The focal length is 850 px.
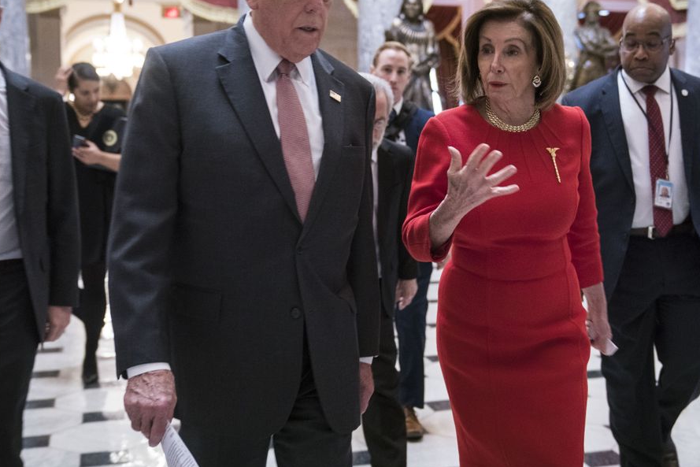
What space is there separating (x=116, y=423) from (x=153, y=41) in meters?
19.0

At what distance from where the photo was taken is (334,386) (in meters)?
1.86

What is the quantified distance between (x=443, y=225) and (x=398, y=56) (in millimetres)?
2122

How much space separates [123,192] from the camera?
173 centimetres

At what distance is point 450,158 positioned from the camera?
2.08 meters

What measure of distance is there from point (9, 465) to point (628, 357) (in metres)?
2.09

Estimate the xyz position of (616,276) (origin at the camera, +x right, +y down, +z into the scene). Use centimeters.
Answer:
(94, 15, 298)

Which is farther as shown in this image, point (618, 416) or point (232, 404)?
point (618, 416)

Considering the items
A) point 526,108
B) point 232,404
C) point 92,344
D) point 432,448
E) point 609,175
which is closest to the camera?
point 232,404

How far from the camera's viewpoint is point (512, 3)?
2173 millimetres

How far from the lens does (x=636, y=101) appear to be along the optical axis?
10.0ft

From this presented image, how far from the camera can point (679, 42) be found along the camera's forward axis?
50.0 ft

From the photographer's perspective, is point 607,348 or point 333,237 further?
point 607,348

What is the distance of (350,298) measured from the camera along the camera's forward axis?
195 cm

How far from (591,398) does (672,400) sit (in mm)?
1546

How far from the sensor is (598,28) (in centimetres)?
1169

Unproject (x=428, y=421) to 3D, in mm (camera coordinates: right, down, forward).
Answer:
(400, 952, 4331)

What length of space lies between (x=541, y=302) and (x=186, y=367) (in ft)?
3.00

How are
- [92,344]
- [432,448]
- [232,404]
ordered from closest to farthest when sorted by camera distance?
1. [232,404]
2. [432,448]
3. [92,344]

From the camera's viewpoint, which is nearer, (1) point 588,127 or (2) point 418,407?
(1) point 588,127

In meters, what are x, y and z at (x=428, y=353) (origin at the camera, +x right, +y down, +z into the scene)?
(0.55, 0.84, 5.94)

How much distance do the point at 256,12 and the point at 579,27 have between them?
1100cm

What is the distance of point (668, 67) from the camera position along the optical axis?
3.14 m
